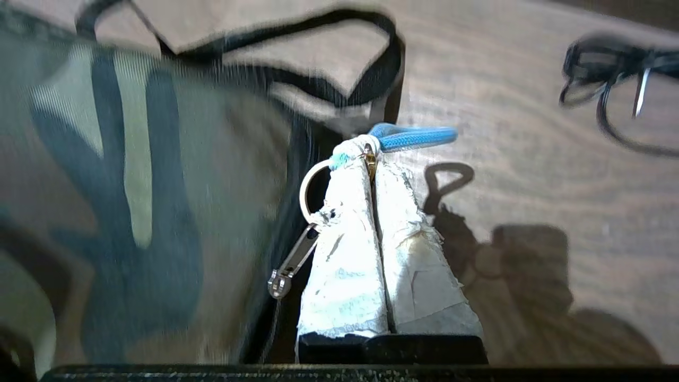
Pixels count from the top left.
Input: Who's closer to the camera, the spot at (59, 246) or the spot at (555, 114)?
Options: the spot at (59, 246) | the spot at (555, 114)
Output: the spot at (59, 246)
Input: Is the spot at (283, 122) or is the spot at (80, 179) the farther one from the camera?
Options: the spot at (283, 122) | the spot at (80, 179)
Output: the spot at (80, 179)
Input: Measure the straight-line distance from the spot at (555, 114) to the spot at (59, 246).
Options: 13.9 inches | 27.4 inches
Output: 13.9 inches
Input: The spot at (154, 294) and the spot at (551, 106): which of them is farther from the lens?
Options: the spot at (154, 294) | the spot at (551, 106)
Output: the spot at (551, 106)
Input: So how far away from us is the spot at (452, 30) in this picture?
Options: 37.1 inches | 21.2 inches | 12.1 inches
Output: 12.1 inches
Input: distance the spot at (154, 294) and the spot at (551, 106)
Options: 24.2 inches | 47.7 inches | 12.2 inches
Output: 12.2 inches
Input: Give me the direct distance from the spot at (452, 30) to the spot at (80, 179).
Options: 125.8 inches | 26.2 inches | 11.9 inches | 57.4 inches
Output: 11.9 inches
